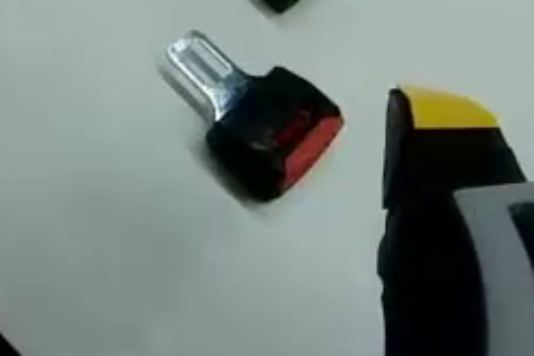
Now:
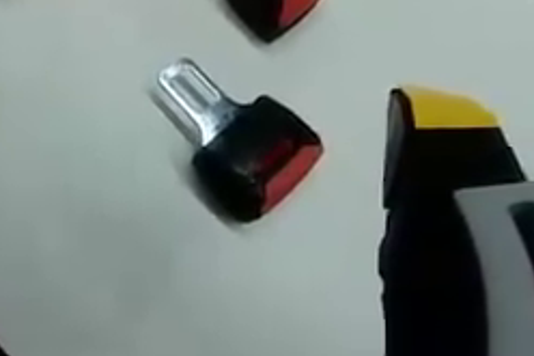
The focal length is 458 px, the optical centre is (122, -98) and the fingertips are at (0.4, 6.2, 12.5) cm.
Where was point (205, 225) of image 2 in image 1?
[221, 205]
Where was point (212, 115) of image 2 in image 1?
[224, 89]
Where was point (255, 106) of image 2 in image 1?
[269, 78]
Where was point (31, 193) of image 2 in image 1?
[39, 178]
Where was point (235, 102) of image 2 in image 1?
[248, 74]
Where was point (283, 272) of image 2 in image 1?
[305, 252]
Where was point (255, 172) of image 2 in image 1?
[273, 148]
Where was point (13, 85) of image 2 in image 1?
[18, 66]
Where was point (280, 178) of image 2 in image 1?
[300, 152]
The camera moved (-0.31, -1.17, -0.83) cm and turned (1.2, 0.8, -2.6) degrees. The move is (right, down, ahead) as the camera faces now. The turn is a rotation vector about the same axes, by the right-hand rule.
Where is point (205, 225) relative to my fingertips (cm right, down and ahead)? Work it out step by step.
Same point in image 1: (221, 205)
Lens distortion: too large to triangulate
Estimated depth ≈ 18.2 cm
Right of the camera ≈ 4.1 cm
Down from the camera ≈ 15.9 cm
From the fingertips = (right, down, depth) − fingertips = (4.1, 15.9, 18.2) − (0.4, 6.2, 12.5) = (3.7, 9.7, 5.7) cm
Between the fingers? no
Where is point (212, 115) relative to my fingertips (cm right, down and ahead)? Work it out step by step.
Same point in image 1: (224, 89)
Lens distortion: too large to triangulate
Estimated depth ≈ 22.6 cm
Right of the camera ≈ 4.9 cm
Down from the camera ≈ 11.5 cm
From the fingertips = (right, down, depth) − fingertips = (4.9, 11.5, 22.6) − (0.4, 6.2, 12.5) = (4.5, 5.3, 10.1) cm
Between the fingers? no
